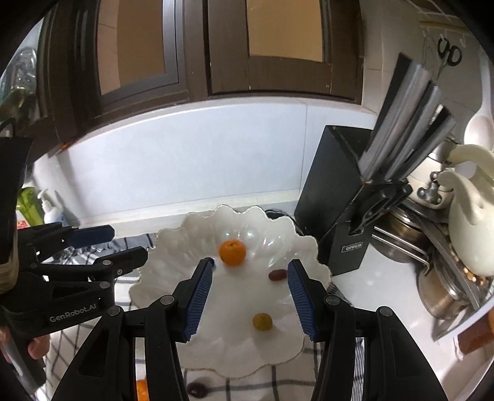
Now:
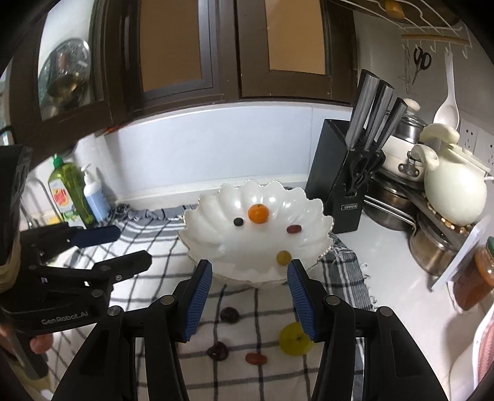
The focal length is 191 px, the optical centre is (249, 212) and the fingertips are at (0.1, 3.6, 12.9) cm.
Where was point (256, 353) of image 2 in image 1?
out of view
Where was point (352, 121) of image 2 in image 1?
[373, 141]
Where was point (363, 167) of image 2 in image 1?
[381, 206]
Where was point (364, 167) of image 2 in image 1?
[382, 206]
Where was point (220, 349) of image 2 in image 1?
out of view
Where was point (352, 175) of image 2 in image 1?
[363, 215]
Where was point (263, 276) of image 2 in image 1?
[235, 347]
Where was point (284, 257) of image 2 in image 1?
[262, 322]
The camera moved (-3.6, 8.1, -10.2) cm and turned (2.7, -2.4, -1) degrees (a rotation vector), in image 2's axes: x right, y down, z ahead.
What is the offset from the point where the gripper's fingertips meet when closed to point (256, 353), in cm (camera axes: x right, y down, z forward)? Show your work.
In image 1: out of view, so can't triangulate
Depth: about 19.9 cm
Right of the camera: about 0.9 cm
Down from the camera: about 18.5 cm
From the fingertips = (right, down, depth) - fingertips = (0.9, 18.5, 19.9) - (0.1, 3.6, 12.9) = (0.8, 14.9, 7.0) cm
Would the fingertips close on that exact spot? no
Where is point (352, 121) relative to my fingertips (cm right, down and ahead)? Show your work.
In image 1: (373, 141)
Lens distortion: too large to triangulate
Depth: about 23.7 cm
Right of the camera: about 15.7 cm
Down from the camera: about -13.9 cm
From the fingertips = (right, down, depth) - fingertips = (15.7, -13.9, 23.7) - (0.1, 3.6, 12.9) = (15.6, -17.5, 10.8) cm
Would the fingertips close on that exact spot? no
